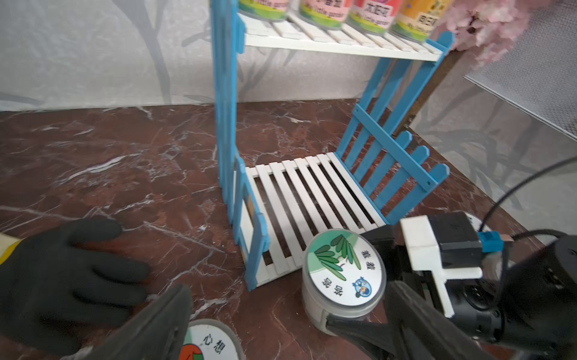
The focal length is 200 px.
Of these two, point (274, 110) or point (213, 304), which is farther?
point (274, 110)

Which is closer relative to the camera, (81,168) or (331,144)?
(81,168)

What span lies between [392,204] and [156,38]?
64.3 cm

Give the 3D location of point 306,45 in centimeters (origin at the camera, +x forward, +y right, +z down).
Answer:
(18.8, 1.8, -11.6)

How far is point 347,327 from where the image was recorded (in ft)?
0.635

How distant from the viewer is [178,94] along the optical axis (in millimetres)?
555

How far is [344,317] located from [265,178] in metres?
0.270

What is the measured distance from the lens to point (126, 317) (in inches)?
9.50

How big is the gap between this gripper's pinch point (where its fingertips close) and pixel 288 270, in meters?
0.229

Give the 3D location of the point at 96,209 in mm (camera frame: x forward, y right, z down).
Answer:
(323, -305, 45)

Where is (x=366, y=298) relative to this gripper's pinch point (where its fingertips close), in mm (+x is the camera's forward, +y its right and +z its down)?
(95, 75, 55)

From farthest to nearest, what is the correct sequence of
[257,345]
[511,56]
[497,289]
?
[511,56]
[257,345]
[497,289]

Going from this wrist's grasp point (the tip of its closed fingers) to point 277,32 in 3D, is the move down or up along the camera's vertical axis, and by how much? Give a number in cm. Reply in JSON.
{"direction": "up", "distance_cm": 17.2}

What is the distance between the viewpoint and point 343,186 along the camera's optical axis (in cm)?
44.4

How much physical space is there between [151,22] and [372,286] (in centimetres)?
60.7

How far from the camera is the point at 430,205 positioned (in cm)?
49.2

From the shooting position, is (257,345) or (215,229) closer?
(257,345)

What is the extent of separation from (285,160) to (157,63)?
38.2 centimetres

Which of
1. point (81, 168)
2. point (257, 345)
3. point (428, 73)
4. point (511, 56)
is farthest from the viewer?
point (511, 56)

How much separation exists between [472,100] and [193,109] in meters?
0.828

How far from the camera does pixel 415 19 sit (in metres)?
0.250

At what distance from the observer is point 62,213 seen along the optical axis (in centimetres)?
30.8

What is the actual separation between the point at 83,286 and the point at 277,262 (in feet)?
0.778

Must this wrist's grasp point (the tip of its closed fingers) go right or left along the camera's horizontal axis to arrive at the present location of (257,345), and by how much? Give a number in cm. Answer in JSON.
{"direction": "left", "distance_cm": 3.8}

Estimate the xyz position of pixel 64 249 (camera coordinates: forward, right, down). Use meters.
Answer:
(0.251, -0.277, 0.082)

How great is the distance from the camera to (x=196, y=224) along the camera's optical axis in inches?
13.45

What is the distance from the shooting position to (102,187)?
348 millimetres
